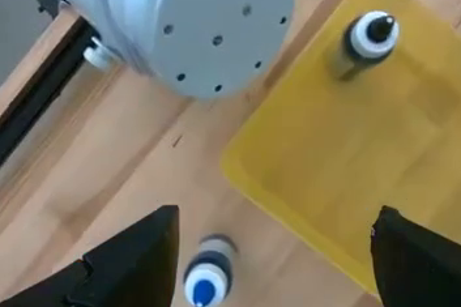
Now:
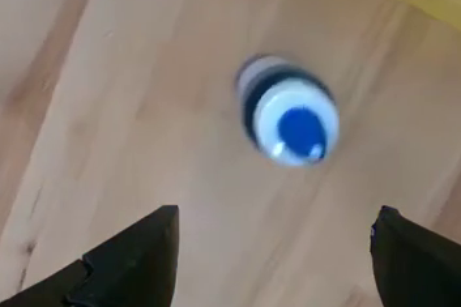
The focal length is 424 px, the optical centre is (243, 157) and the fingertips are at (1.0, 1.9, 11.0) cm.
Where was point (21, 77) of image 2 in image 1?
[78, 207]
